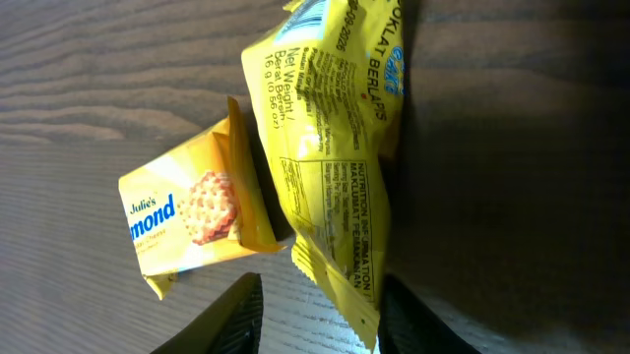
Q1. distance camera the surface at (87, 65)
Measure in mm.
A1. around 197 millimetres

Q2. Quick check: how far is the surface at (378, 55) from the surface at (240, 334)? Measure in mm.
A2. around 86 millimetres

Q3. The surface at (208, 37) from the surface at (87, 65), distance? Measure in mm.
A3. around 101 millimetres

